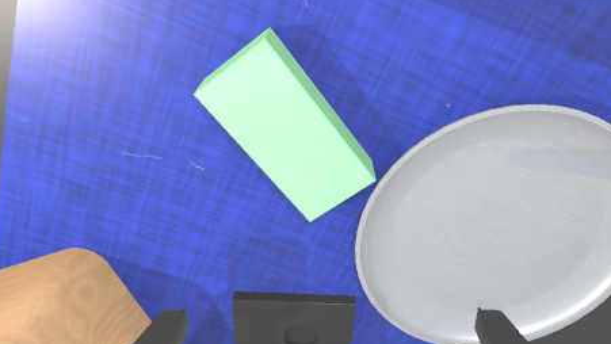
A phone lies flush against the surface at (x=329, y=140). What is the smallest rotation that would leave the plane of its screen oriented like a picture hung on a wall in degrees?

~90°

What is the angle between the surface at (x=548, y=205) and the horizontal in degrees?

~0°

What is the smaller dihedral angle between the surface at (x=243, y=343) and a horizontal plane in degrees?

~0°

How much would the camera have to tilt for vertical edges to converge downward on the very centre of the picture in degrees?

~28°

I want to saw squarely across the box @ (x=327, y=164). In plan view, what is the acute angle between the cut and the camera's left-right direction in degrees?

~40°

